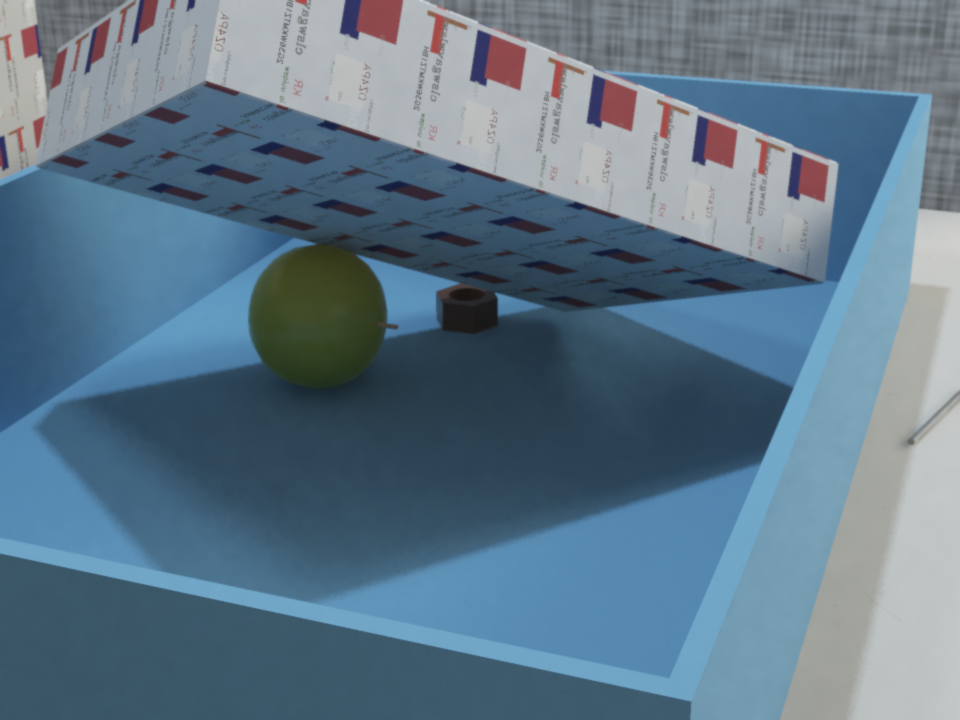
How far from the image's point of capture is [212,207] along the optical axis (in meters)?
0.701

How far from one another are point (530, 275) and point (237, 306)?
0.203 metres

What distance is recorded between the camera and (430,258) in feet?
2.440

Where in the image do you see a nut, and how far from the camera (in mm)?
(466, 309), 814 mm

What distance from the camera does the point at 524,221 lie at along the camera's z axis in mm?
637

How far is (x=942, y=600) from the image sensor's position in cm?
57.4

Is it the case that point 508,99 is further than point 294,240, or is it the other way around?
point 294,240

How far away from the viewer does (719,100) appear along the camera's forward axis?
87.4 cm

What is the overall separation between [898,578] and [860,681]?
0.248 ft

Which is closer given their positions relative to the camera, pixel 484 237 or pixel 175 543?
pixel 175 543

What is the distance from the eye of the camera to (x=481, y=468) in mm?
672

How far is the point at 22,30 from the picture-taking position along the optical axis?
0.841 m

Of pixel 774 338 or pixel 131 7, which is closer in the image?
pixel 131 7

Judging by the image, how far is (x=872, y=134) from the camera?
84.9cm

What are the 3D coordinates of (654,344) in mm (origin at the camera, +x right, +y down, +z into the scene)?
(96, -9, 804)

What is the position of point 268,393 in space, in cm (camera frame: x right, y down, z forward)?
(-10.8, 1.7, 74.9)

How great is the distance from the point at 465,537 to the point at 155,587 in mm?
261

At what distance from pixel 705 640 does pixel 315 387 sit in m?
0.426
